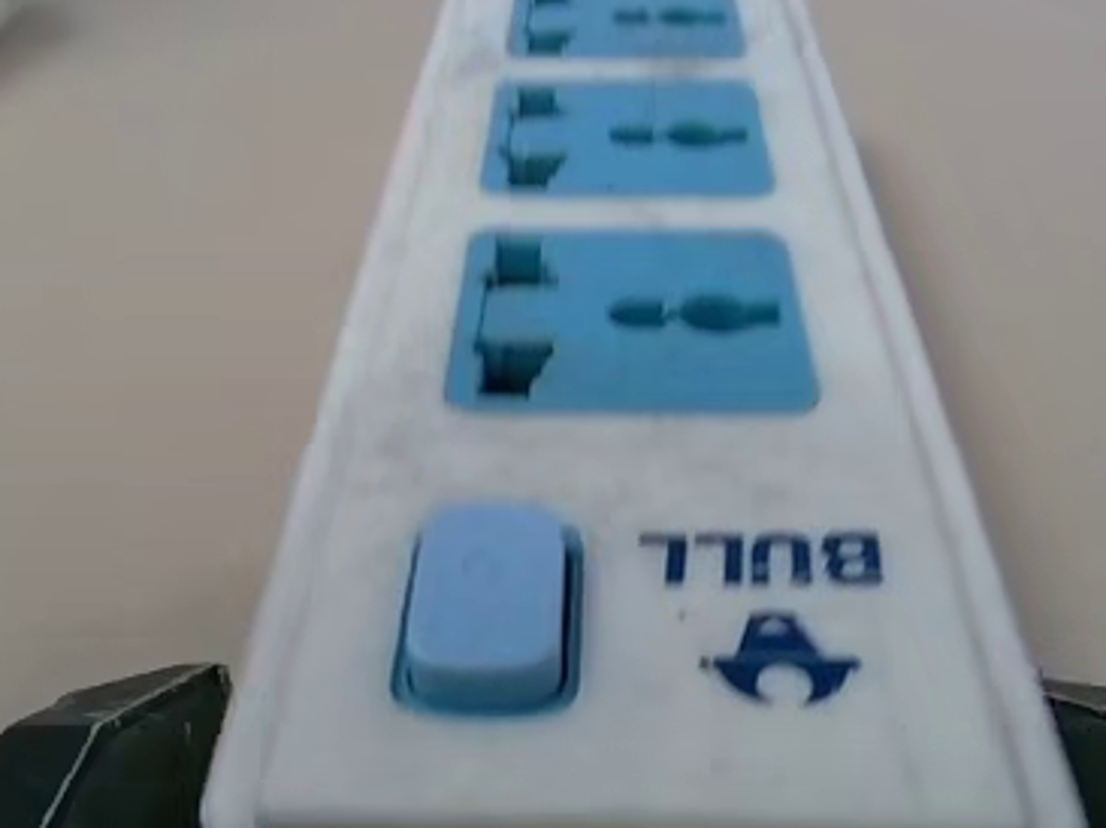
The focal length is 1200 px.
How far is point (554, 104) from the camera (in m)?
0.141
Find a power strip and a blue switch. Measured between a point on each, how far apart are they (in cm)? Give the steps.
Power strip: pixel (642, 732), depth: about 7.5 cm
Blue switch: pixel (494, 575), depth: about 8.0 cm
Difference in the image plane: about 1.4 cm
Depth difference = 8.0 - 7.5 = 0.5 cm
Distance = sqrt(difference in the image plane^2 + depth difference^2) = sqrt(1.4^2 + 0.5^2) = 1.5 cm
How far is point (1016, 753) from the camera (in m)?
0.073
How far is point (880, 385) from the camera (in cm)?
10.2
